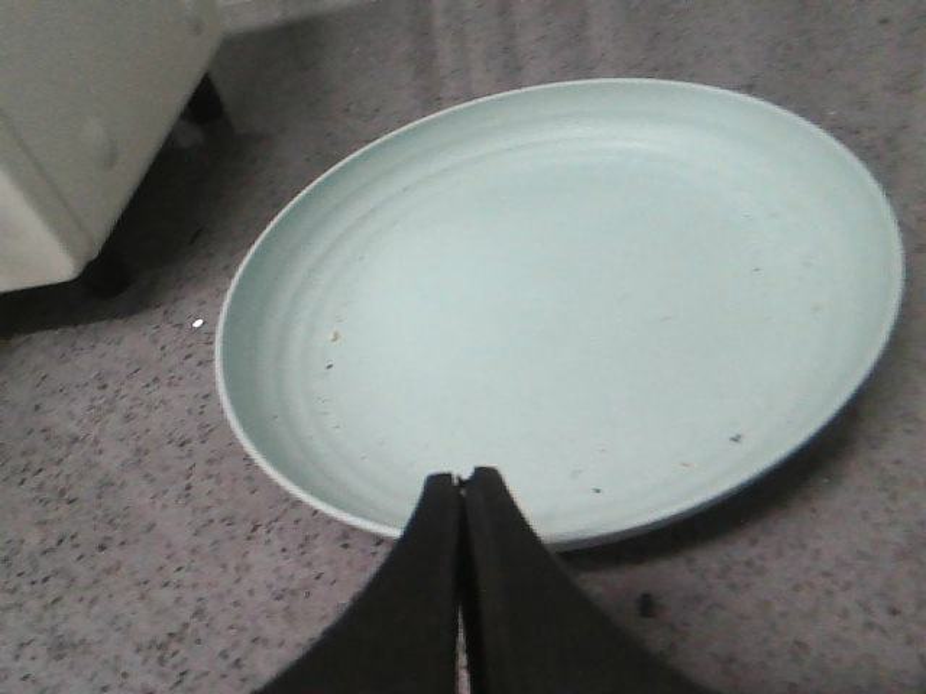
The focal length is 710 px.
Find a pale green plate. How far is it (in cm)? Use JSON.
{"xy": [579, 289], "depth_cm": 23.9}
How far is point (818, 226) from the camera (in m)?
0.221
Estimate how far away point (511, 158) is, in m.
0.293
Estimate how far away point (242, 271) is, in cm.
24.5
